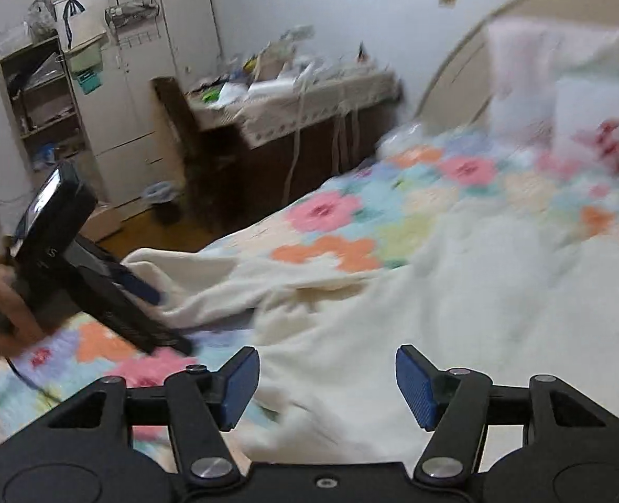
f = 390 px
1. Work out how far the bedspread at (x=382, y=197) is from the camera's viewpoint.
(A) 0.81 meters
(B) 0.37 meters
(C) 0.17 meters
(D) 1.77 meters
A
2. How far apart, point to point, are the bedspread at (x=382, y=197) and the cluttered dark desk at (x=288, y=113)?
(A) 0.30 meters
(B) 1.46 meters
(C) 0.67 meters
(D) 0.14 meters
C
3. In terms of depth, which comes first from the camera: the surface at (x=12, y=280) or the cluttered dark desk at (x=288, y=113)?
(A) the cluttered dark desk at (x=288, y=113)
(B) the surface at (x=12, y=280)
B
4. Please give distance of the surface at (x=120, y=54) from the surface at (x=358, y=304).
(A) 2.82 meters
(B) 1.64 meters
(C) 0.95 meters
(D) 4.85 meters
A
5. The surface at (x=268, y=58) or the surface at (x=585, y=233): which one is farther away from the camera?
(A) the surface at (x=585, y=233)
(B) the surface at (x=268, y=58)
B
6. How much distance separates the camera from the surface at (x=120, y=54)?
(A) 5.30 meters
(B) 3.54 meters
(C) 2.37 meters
C
